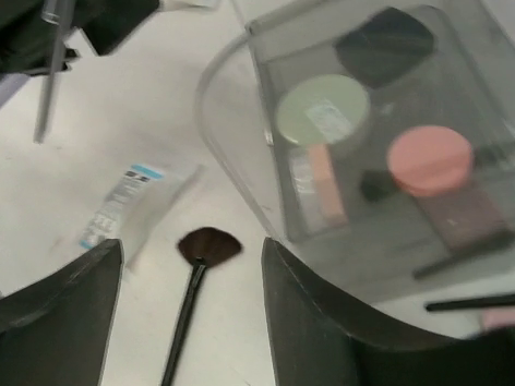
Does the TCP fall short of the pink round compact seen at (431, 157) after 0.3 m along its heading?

No

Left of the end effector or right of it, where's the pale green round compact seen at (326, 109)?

Right

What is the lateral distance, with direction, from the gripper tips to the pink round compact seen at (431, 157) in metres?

Right by 0.164 m

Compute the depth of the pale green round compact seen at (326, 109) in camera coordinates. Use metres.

0.349 m

